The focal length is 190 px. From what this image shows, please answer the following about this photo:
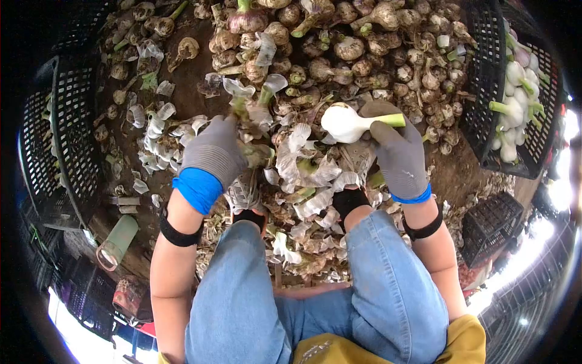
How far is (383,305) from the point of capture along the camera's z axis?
0.18m

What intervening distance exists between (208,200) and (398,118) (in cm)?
23.7

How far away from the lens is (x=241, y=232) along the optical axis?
0.885ft

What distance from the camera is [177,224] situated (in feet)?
0.58

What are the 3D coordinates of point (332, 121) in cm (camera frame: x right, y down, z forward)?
(3.9, -7.0, 20.9)

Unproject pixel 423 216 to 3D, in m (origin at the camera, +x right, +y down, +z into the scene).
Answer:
(0.184, 0.053, 0.226)

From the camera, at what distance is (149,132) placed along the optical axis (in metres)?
0.29

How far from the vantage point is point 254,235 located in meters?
0.28

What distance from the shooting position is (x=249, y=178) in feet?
1.26

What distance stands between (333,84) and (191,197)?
1.126 ft

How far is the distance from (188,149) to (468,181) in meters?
0.98

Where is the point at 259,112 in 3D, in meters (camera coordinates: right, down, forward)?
(-0.072, -0.123, 0.315)

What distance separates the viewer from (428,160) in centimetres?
50.1

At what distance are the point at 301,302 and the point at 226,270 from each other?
0.983 ft

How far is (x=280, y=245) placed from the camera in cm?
50.1

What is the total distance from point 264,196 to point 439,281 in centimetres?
40.8

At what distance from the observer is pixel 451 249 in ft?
0.74
